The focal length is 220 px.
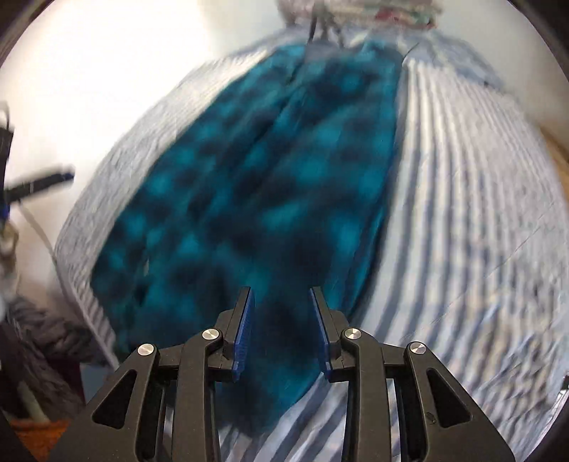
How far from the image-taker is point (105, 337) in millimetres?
173

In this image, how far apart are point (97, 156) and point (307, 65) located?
0.575m

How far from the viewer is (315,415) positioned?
109 mm

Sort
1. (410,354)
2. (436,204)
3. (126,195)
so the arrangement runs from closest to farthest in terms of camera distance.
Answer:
(410,354)
(436,204)
(126,195)

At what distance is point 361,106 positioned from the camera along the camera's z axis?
21.5cm

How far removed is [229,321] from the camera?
0.087m

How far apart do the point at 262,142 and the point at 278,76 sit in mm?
167

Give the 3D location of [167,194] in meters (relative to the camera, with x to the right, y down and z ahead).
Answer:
(-0.119, -0.044, 0.212)

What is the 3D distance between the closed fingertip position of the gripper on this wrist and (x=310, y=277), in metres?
0.027

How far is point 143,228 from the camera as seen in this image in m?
0.201

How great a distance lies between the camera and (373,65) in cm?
25.6

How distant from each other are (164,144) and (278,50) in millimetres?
315

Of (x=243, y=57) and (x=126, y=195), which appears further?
(x=243, y=57)

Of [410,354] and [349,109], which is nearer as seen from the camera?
[410,354]

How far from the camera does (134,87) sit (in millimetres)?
428

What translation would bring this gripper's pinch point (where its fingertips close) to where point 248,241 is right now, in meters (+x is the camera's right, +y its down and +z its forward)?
(-0.025, -0.032, 0.043)

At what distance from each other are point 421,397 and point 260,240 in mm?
146

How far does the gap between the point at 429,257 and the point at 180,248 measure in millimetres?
208

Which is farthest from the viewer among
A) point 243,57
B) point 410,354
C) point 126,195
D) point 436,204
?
point 243,57

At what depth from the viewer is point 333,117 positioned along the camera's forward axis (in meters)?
0.215

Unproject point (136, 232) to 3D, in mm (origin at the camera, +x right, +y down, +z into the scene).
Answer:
(-152, -3, 199)

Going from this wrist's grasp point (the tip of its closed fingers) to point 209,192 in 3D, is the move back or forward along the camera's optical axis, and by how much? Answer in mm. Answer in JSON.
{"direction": "forward", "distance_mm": 78}

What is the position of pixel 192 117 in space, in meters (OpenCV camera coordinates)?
(-0.157, -0.216, 0.338)

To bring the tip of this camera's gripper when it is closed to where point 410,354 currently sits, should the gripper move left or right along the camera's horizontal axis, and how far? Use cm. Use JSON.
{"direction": "right", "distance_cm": 4.8}

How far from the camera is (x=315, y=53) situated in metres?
0.346

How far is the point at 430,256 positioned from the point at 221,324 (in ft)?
0.498

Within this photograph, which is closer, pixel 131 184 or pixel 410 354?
pixel 410 354
